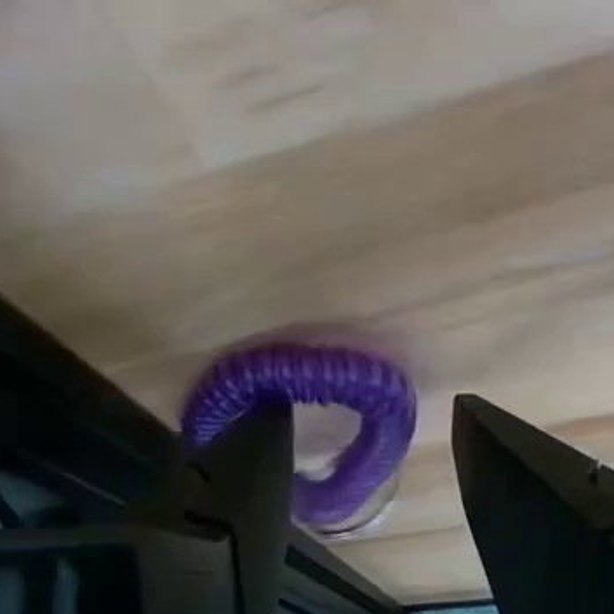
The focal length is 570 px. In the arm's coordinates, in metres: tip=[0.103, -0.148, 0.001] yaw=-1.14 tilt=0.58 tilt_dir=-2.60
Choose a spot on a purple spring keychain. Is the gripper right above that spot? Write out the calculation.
Purple spring keychain: pixel (366, 387)
Where the gripper would land: (380, 416)
Error right in the image ≈ -0.004 m
Error up in the image ≈ 0.016 m
Image right, in the arm's axes = (cos(yaw), sin(yaw)) = (cos(-1.14), sin(-1.14)) = (0.418, -0.909)
Image up, in the arm's axes = (-sin(yaw), cos(yaw)) = (0.909, 0.418)
Move = error right × image right + error up × image up = -0.004 × (0.418, -0.909) + 0.016 × (0.909, 0.418) = (0.013, 0.010) m
Goal = tip + move = (0.103, -0.148) + (0.013, 0.010) = (0.116, -0.138) m
Distance to move = √(0.013² + 0.010²) = 0.016 m
Lined up (within 0.02 m)? 0.016 < 0.02, so yes
